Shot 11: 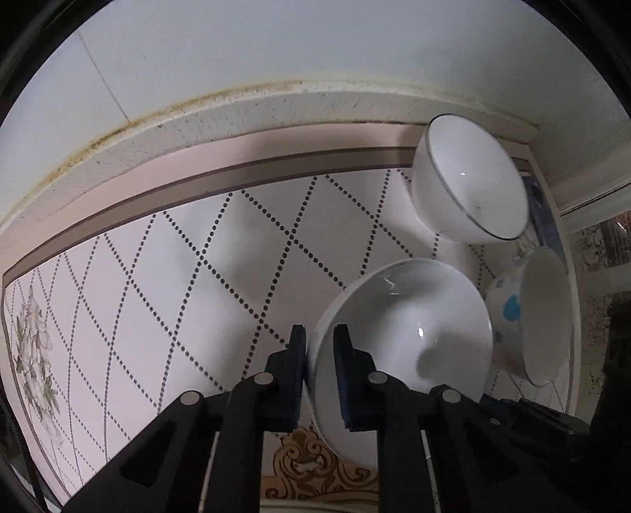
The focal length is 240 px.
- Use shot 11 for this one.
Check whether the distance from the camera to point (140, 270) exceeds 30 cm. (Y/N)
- N
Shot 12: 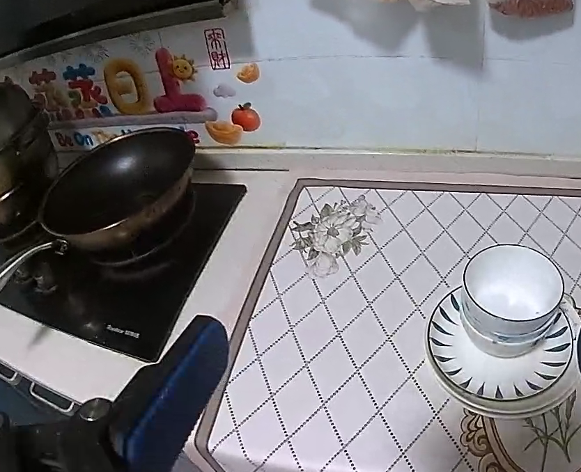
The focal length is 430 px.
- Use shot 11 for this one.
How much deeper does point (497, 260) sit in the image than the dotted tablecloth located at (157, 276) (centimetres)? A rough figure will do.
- Something like 5 cm.
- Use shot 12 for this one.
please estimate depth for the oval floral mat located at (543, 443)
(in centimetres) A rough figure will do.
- About 38 cm from the camera.
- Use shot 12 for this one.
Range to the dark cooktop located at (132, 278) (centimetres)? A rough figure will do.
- Maybe 70 cm.
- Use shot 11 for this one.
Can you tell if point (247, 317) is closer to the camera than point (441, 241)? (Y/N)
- Y
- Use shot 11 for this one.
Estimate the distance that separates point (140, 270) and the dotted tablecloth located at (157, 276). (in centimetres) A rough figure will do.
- Roughly 2 cm.
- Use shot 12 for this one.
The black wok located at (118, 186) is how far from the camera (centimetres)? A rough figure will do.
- Depth: 79 cm.
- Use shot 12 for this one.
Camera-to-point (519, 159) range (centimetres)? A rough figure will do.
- Approximately 69 cm.
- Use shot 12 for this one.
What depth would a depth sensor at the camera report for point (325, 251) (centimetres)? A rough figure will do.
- Roughly 68 cm from the viewpoint.
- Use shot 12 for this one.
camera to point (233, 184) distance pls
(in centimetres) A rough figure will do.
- Roughly 85 cm from the viewpoint.
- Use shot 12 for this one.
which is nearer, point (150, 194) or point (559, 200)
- Looks like point (559, 200).
